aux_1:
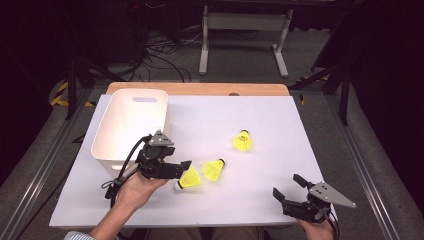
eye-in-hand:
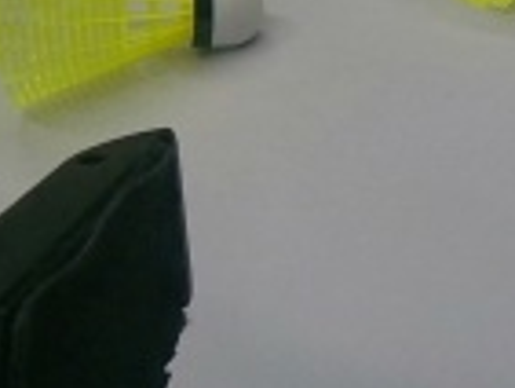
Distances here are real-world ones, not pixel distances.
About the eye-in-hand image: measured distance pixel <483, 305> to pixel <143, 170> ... 0.113 metres
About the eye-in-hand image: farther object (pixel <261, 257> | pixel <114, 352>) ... Pixel <261, 257>
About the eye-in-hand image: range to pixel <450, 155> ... 0.213 metres
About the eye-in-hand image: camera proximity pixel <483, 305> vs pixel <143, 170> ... Pixel <143, 170>
